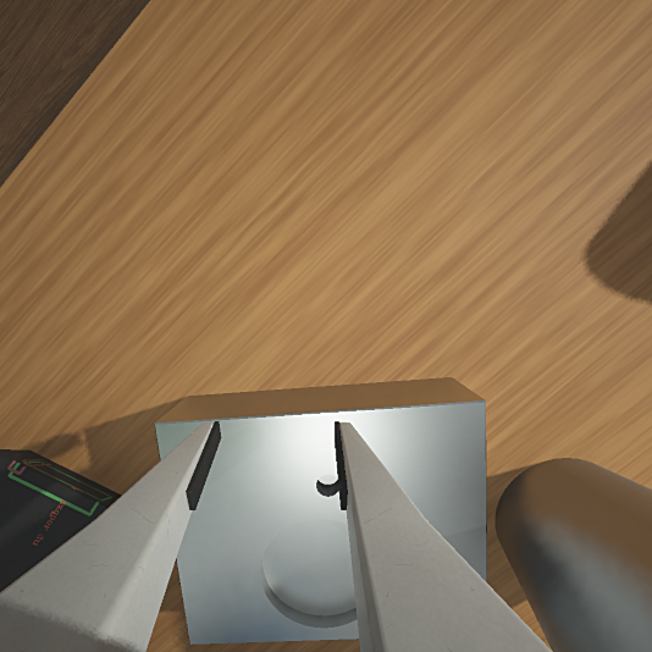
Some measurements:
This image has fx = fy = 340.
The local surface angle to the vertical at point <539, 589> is 8 degrees.
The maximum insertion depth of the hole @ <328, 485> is 0.008 metres.
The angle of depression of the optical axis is 84 degrees.
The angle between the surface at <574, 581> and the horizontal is 82 degrees.
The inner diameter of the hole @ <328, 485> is 0.009 metres.
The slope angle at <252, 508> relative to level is 0 degrees.
